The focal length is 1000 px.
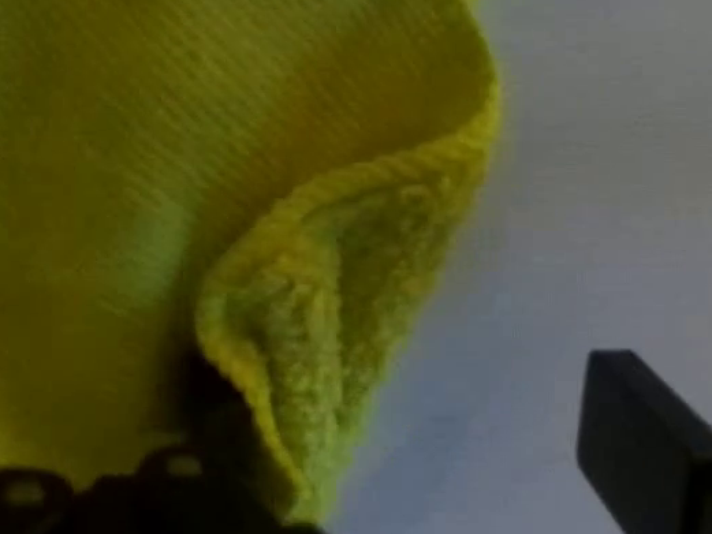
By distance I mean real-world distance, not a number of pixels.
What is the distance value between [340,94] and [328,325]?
33 millimetres

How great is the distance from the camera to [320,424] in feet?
0.495

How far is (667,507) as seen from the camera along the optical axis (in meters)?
0.142

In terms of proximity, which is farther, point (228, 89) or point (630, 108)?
point (630, 108)

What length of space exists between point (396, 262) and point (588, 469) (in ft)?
0.169

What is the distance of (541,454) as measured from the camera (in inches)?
8.10

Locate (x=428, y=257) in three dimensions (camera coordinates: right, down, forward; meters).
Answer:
(0.010, -0.001, 0.153)

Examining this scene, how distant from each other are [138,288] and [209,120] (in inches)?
1.03

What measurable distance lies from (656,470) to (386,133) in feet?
0.197

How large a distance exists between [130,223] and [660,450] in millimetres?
79

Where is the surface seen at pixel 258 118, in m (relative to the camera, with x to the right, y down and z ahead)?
(-0.013, -0.020, 0.135)

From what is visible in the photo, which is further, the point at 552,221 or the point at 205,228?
the point at 552,221

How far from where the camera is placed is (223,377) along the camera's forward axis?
15.0cm

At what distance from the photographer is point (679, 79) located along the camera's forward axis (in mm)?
171

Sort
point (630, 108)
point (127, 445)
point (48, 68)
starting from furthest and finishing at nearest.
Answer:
point (630, 108)
point (127, 445)
point (48, 68)

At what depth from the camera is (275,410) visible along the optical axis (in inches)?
5.83

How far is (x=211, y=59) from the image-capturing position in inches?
5.04

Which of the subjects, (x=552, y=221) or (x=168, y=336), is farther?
(x=552, y=221)

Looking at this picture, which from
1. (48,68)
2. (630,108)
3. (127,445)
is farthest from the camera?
(630,108)

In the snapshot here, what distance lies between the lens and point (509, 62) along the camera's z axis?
0.158 metres

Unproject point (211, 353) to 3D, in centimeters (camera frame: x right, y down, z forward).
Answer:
(-2.1, 1.2, 14.1)

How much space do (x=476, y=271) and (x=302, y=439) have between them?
4.6 centimetres

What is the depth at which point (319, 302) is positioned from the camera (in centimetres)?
14.3
